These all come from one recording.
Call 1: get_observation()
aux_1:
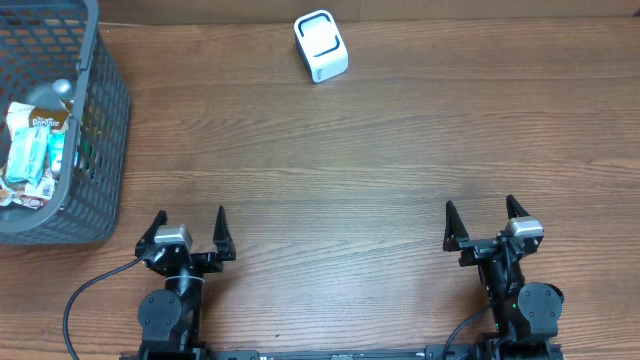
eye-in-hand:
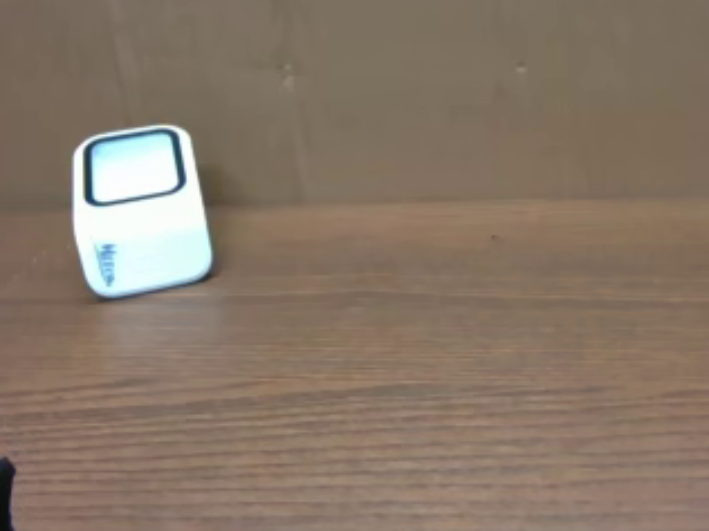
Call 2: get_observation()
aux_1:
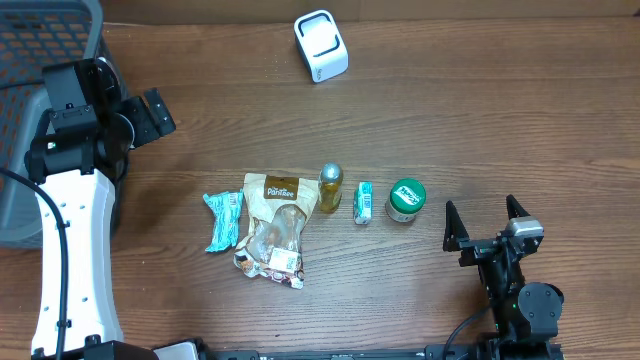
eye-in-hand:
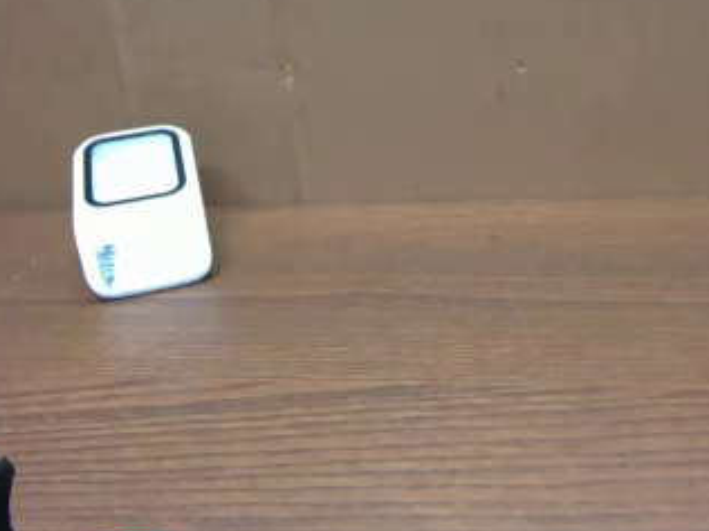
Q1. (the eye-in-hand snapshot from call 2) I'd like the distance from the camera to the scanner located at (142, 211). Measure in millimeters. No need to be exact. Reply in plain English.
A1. It's 513 mm away.

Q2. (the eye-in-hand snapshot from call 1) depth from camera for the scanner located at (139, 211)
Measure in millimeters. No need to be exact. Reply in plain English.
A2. 512 mm from the camera.

